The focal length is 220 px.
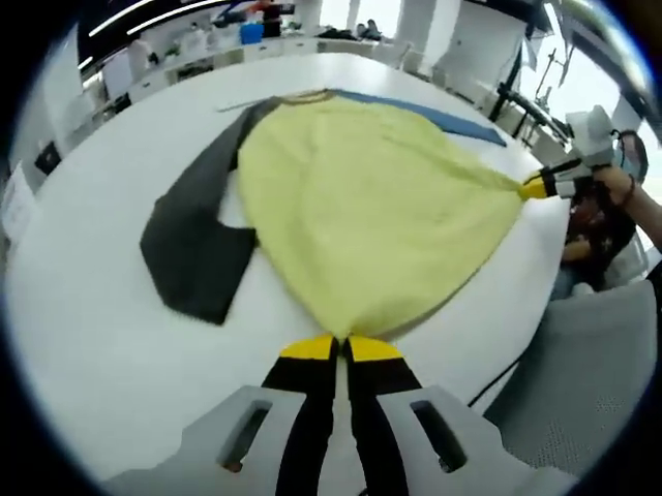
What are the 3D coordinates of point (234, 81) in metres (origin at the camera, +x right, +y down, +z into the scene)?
(-0.298, -0.463, 0.443)

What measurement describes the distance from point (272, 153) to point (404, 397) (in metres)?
0.25

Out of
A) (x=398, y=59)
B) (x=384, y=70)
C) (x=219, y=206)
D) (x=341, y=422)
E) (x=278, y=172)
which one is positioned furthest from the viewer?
(x=398, y=59)

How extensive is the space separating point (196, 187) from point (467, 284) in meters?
0.29

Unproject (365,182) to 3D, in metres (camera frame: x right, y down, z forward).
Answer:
(0.027, -0.062, 0.214)

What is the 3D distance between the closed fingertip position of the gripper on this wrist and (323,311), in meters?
0.01

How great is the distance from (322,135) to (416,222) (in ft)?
0.56

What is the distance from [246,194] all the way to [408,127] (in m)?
0.27

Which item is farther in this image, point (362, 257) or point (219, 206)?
point (219, 206)

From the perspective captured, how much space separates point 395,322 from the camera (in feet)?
0.46

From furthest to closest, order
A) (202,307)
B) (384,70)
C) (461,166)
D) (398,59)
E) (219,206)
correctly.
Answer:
(398,59) > (384,70) > (461,166) > (219,206) > (202,307)

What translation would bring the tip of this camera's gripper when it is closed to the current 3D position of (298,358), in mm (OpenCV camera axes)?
(-16, 0, -37)

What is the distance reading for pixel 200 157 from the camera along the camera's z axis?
0.756 ft

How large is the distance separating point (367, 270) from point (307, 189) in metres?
0.09

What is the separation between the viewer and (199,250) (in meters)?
0.16

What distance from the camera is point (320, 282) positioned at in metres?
0.14

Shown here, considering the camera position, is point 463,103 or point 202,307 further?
point 463,103

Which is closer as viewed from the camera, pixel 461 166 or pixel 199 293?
pixel 199 293

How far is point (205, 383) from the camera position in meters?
0.11

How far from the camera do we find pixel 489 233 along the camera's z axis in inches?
7.97

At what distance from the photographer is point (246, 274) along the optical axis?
0.16m

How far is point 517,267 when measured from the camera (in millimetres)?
193

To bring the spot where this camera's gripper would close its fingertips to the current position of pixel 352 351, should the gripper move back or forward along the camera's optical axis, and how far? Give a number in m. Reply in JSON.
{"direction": "back", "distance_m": 0.030}

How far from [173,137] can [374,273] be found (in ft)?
1.28

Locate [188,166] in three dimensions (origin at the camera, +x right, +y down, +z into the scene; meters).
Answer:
(-0.194, -0.100, 0.223)

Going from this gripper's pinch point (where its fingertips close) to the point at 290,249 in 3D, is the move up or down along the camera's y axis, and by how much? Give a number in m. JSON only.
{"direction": "up", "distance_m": 0.046}

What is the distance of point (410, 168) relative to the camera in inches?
9.49
